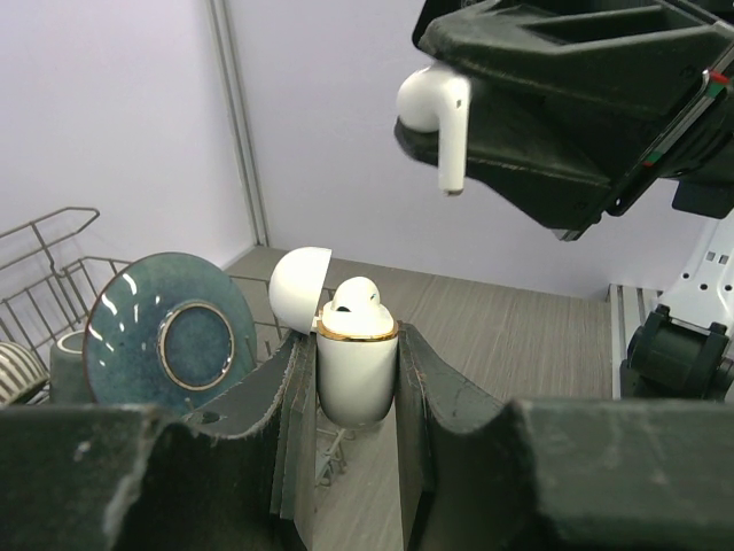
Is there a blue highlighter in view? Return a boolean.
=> false
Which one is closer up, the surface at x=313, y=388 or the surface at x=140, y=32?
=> the surface at x=313, y=388
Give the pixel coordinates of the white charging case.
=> x=357, y=372
